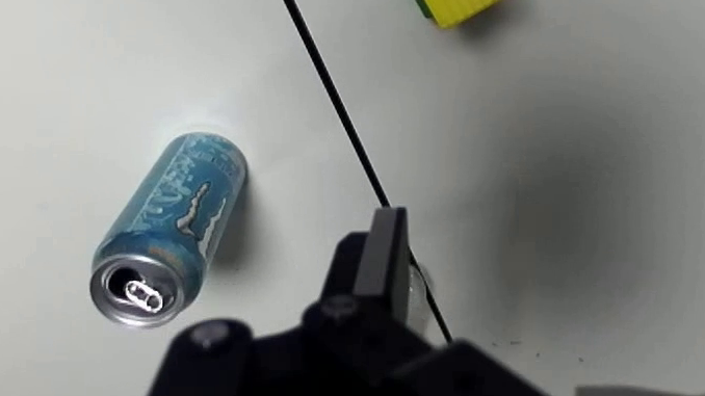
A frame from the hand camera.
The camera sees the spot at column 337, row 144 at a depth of 57.9 cm.
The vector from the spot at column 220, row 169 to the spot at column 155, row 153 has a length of 7.7 cm.
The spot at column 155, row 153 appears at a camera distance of 59.1 cm.
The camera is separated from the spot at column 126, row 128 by 58.2 cm.
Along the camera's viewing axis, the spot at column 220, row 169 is 54.3 cm out.
